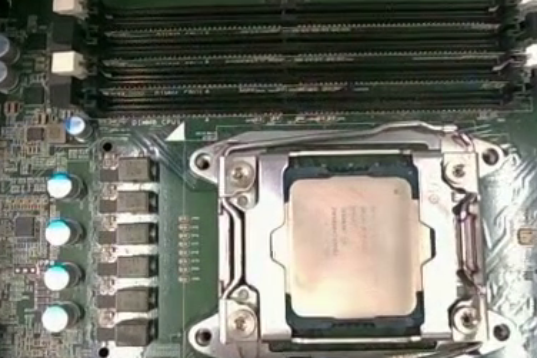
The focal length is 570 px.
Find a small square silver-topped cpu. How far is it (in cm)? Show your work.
Location: (354, 267)
Opposite edges: (353, 176), (353, 318)
Apparent size = 318 - 176 = 142 px
Actual size ≈ 4.4 cm
Depth = focal length · actual size / apparent size = 570 · 4.4 / 142 = 17.7 cm
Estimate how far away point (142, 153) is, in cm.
18.7
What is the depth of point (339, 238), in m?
0.175
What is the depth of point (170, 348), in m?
0.178
